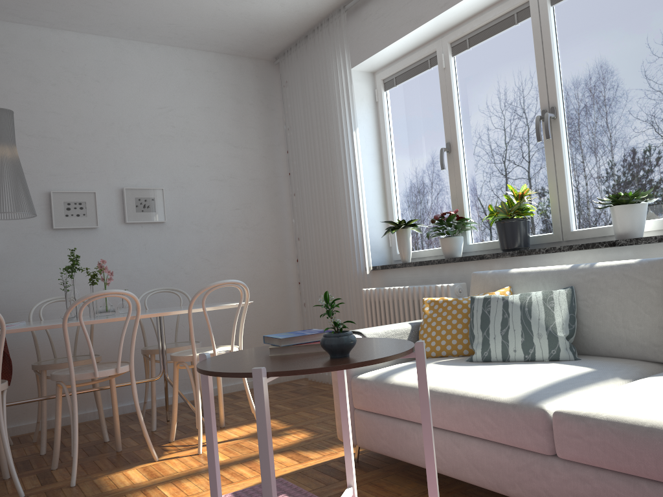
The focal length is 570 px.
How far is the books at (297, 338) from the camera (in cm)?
172.0
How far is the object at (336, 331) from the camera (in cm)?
150.0
